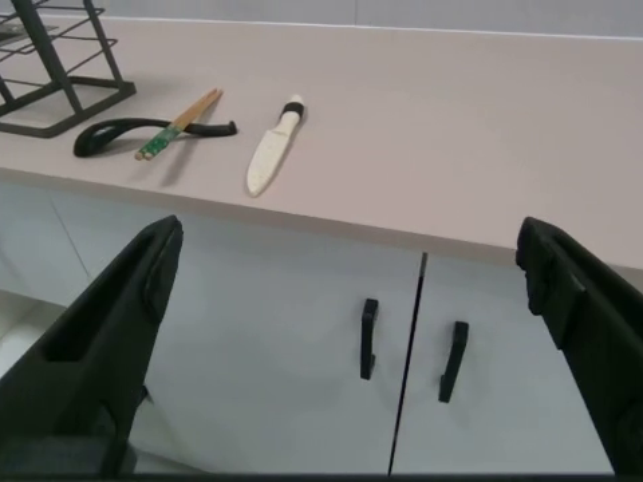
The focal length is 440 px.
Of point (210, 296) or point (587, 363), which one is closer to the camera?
point (587, 363)

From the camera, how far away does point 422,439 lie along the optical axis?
1.853 feet

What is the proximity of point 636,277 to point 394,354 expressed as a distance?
23.5 cm

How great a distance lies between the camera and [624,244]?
32.2 cm

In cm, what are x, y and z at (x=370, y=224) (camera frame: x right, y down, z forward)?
(3.8, -1.3, 34.4)

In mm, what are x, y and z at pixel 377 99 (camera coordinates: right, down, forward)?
(68, -175, 538)

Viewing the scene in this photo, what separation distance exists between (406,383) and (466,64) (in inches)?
18.11

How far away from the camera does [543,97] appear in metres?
0.541

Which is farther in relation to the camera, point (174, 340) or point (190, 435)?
point (190, 435)

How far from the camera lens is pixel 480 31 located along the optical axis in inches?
30.75

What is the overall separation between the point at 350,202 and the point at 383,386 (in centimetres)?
25.1

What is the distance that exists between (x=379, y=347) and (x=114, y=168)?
1.062 feet

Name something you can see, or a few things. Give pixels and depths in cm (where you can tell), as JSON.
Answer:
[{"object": "dark wire rack", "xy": [36, 60]}, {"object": "white knife", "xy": [272, 147], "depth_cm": 42.2}, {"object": "black spoon", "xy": [95, 137], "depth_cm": 43.5}]

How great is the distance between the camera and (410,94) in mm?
552

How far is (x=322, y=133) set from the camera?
46.8cm

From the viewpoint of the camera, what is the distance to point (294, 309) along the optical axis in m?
0.459

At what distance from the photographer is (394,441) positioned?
593 millimetres

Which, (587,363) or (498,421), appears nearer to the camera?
(587,363)
